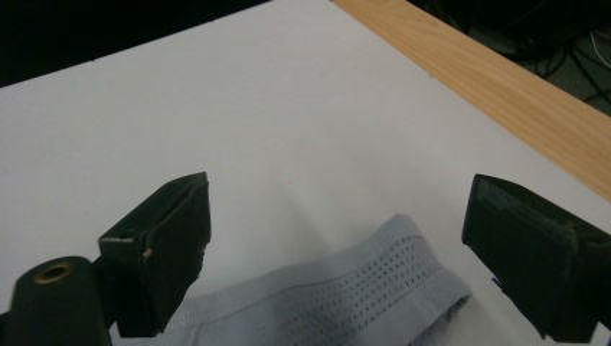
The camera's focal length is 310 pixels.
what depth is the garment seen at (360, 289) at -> I'd say 13.5 centimetres.
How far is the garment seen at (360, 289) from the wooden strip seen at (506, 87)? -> 24.0 centimetres or so.
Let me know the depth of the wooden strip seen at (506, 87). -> 27.2 centimetres.
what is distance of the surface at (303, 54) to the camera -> 28.8 centimetres from the camera.
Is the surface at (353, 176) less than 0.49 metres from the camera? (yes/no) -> Yes
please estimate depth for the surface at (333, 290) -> Close to 13.8 centimetres.
